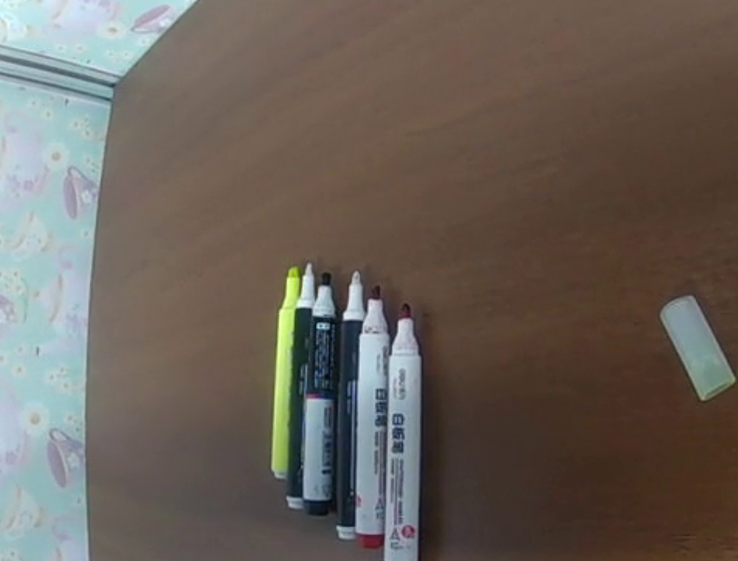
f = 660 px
Compared with the surface at 451,330, is the surface at 3,87 farther from the camera? Answer yes or no. Answer: yes
Compared with the surface at 211,254, is the surface at 380,377 farther from the camera? Answer yes or no. Answer: no
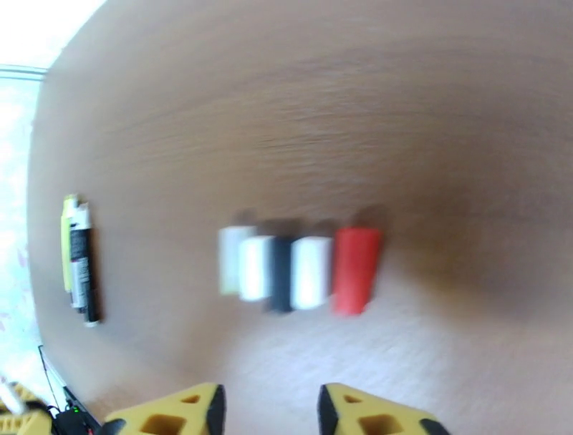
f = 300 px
Compared with the surface at 283,358, is the surface at 59,370 farther from the camera? Answer yes or no. Answer: yes
Compared with the surface at 302,132, is the surface at 134,19 farther from the camera? Answer yes or no. Answer: yes
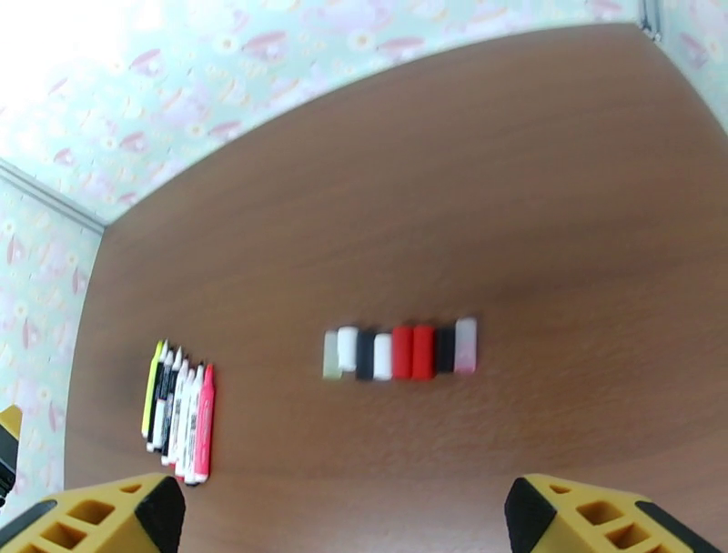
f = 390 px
Compared with the surface at 317,434, is the surface at 585,247 farther from the camera? Answer yes or no. Answer: no
Compared with the surface at 561,521, is the surface at 500,392 farther from the camera? Answer yes or no. Answer: yes
